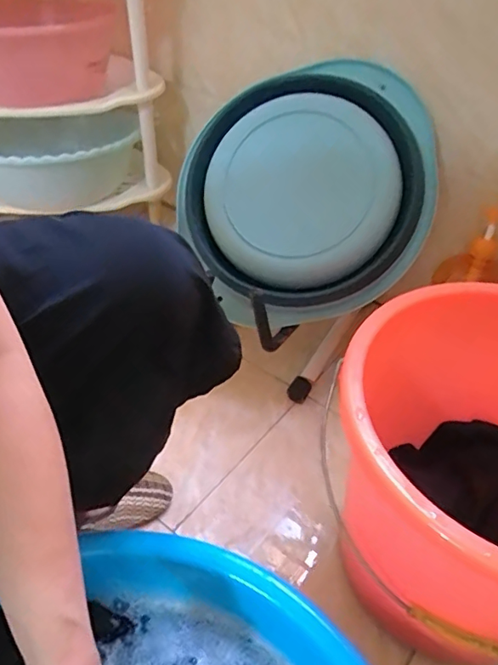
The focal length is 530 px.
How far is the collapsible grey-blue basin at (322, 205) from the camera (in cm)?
75.9
